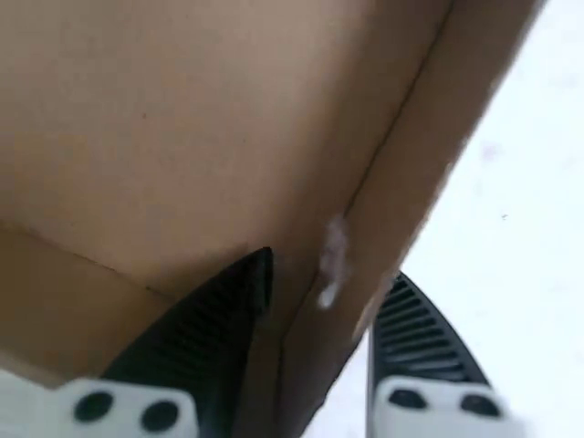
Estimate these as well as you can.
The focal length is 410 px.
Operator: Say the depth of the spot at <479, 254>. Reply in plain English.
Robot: Measured from the camera, the spot at <479, 254> is 14.1cm away.
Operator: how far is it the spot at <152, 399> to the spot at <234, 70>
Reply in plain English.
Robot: Between the spot at <152, 399> and the spot at <234, 70>, the distance is 9.7cm.
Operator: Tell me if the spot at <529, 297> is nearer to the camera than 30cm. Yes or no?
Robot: yes
